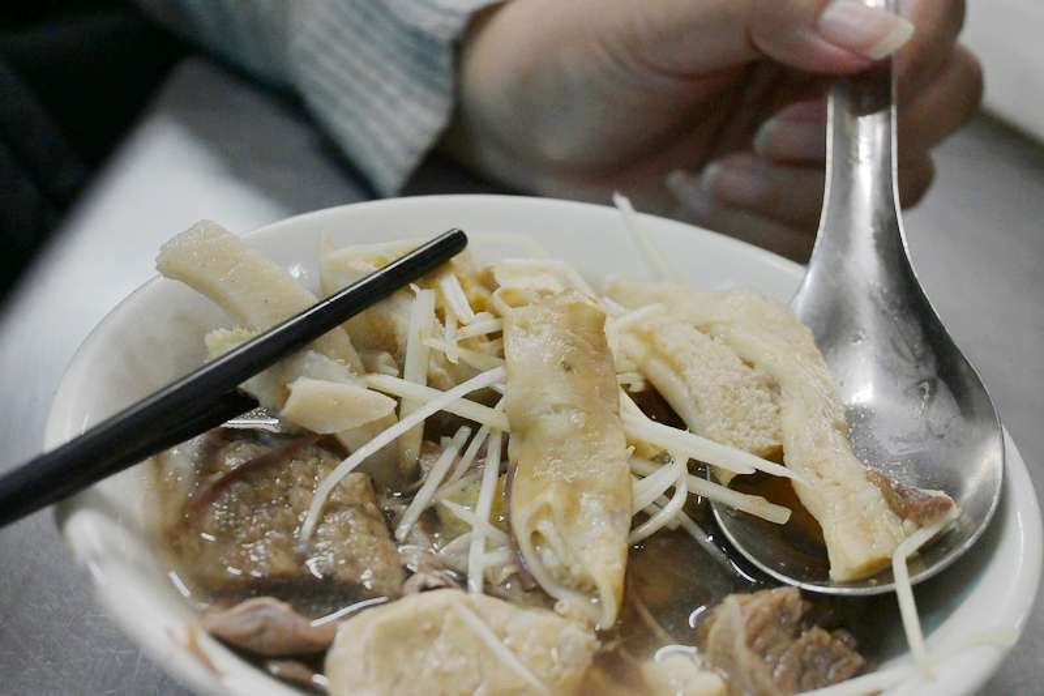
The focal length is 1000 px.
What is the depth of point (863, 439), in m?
0.212
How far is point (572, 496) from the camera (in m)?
0.181
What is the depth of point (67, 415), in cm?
17.3
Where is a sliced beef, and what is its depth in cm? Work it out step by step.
Position in the image: (268, 529)
Opposite edges: (184, 506), (398, 560)
Span in pixels = sqrt((398 - 184)^2 + (560 - 506)^2) = 221 px
True span: about 4.0 cm
Distance = focal length * true span / span in pixels = 1000 * 4.0 / 221 = 18.1 cm
